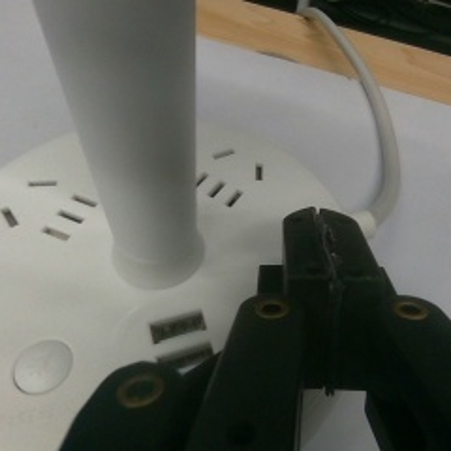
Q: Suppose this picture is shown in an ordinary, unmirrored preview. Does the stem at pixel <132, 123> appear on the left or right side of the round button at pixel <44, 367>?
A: Right
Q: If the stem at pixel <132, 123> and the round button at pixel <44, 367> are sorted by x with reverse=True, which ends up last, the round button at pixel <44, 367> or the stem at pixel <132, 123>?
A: The round button
